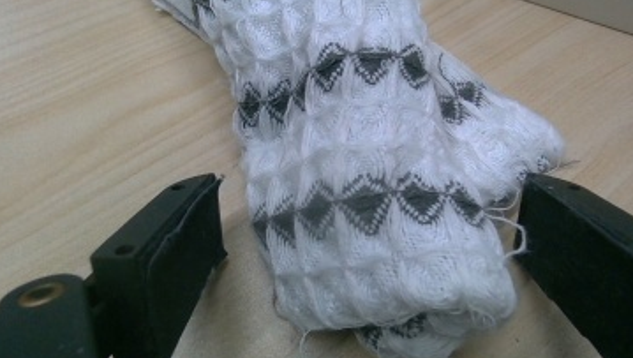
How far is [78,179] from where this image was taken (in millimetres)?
117

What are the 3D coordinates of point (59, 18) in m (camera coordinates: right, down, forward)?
(-0.100, -0.063, 0.151)

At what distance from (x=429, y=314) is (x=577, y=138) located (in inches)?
3.37

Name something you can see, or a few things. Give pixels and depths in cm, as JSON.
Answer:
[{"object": "cloth", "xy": [353, 119], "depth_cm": 8.3}]

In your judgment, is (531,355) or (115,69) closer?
(531,355)

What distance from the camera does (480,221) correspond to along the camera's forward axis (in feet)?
0.219

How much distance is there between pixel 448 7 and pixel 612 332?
0.128 meters

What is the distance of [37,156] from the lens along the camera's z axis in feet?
0.398

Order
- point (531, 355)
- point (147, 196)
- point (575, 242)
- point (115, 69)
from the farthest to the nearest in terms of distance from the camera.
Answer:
point (115, 69) > point (147, 196) > point (531, 355) > point (575, 242)

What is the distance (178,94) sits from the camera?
132mm

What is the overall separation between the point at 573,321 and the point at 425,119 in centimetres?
5.0

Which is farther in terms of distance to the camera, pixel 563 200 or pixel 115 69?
pixel 115 69

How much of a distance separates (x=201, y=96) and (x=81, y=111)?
0.039m

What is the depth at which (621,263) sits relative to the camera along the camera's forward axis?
6.1cm

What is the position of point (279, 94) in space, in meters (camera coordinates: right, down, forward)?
(-0.010, -0.022, 0.102)

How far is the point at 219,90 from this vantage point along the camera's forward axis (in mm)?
133

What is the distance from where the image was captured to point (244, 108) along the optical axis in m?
0.099

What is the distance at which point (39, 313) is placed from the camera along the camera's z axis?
0.175 ft
